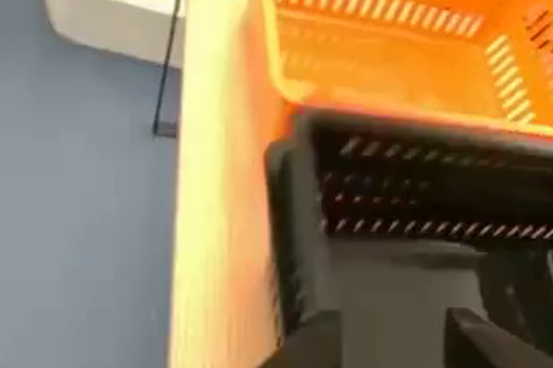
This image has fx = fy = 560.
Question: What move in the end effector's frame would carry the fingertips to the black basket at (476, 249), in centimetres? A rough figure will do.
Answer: 5 to the right, then 4 down, then 13 forward

